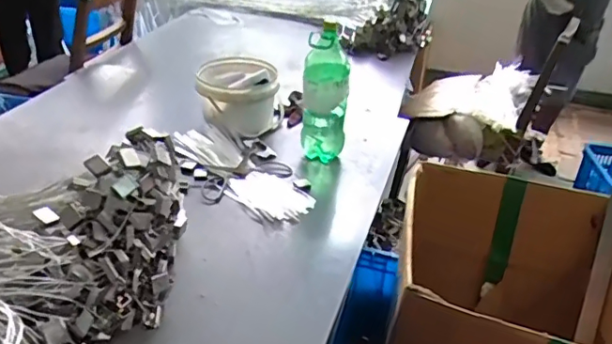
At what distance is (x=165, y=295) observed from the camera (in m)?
0.85

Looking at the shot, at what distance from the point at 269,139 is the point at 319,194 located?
28.1 cm

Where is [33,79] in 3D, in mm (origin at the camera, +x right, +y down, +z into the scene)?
(-1293, -438, 2569)

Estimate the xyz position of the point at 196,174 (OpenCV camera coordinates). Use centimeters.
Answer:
(-24.6, 0.5, 121.7)

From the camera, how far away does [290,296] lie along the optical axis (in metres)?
0.89

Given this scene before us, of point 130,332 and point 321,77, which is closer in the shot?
point 130,332

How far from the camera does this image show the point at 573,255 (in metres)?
1.33

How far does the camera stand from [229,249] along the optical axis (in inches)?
38.76

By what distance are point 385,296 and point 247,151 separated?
0.59m

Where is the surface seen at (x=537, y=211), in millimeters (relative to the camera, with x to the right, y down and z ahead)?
(531, 89, 1244)

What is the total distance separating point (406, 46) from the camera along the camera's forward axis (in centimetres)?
228.9

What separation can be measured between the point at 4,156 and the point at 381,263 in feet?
3.35

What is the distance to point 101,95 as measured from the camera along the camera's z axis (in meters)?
1.85

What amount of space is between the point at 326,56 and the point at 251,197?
335mm

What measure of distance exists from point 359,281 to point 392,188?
0.62 meters

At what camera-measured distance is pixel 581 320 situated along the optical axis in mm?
1466

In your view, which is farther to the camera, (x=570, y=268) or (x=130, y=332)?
(x=570, y=268)

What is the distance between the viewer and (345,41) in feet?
7.56

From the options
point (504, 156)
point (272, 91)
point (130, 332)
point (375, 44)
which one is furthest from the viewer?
point (375, 44)

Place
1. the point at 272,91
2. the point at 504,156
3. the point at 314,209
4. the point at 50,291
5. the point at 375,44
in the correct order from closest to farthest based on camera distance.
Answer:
1. the point at 50,291
2. the point at 314,209
3. the point at 272,91
4. the point at 504,156
5. the point at 375,44

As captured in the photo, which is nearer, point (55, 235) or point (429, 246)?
point (55, 235)

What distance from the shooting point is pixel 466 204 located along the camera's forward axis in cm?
132.8

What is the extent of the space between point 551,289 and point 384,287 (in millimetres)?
434
